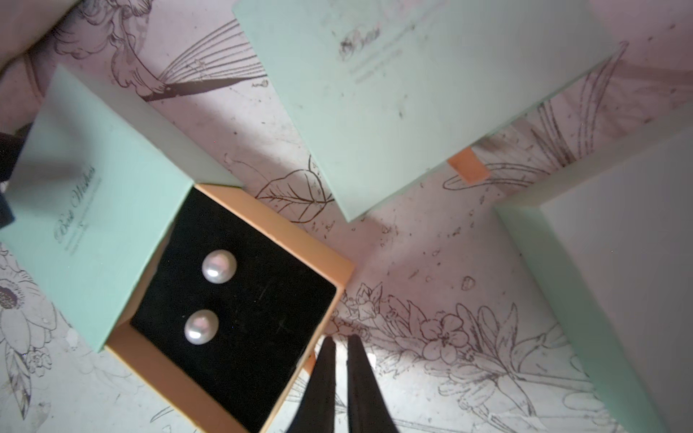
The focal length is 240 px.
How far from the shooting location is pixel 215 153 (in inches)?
5.42

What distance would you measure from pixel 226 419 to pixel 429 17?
174 mm

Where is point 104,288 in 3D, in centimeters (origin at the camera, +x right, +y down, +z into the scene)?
(-10.7, 3.2, 11.1)

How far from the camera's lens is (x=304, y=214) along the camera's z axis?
127 mm

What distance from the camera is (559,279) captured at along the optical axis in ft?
0.273

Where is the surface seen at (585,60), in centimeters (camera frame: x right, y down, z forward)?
(7.1, -4.1, 7.1)

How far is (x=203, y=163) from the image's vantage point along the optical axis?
0.400 feet

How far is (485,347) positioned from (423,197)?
0.227ft

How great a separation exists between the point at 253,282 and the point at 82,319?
8.2cm

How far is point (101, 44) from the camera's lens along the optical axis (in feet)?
0.502

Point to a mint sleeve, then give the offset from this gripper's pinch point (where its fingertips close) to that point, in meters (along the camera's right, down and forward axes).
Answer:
(93,210), offset (-0.114, -0.051, 0.016)

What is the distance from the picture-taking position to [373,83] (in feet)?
0.274

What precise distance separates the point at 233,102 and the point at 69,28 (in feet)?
0.432

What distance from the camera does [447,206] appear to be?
11.3 centimetres

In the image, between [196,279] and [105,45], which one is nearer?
[196,279]

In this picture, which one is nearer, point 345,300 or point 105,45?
point 345,300

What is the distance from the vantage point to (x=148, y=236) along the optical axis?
0.344ft

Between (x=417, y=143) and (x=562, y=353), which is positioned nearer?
(x=417, y=143)
